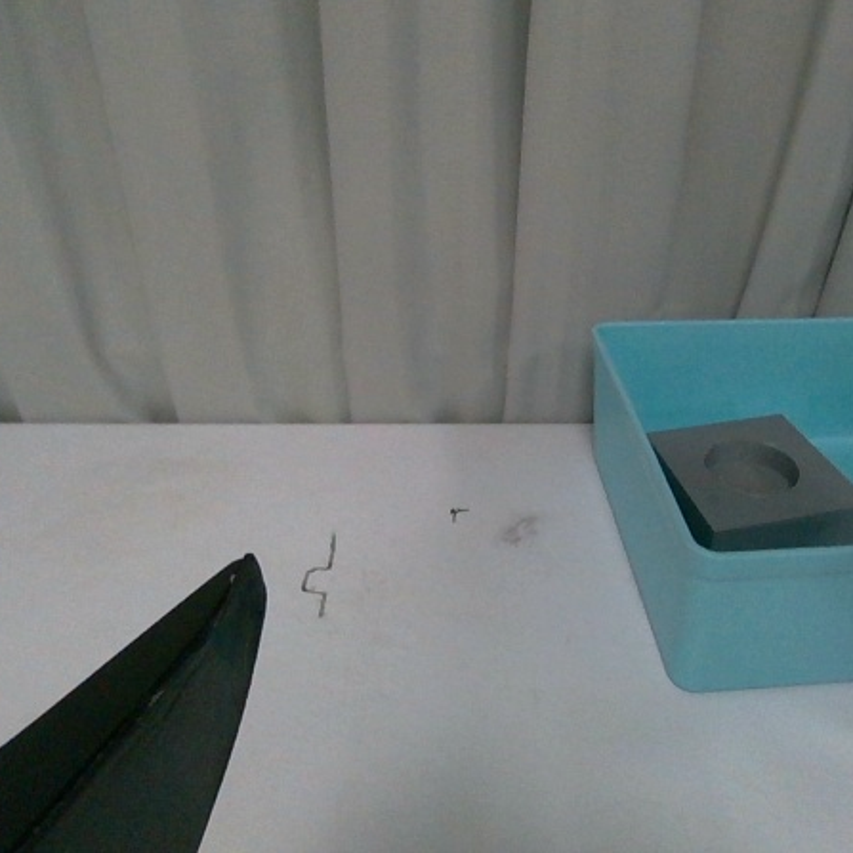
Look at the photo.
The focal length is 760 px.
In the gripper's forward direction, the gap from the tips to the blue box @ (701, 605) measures 18 cm.
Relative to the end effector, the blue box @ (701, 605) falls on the right.
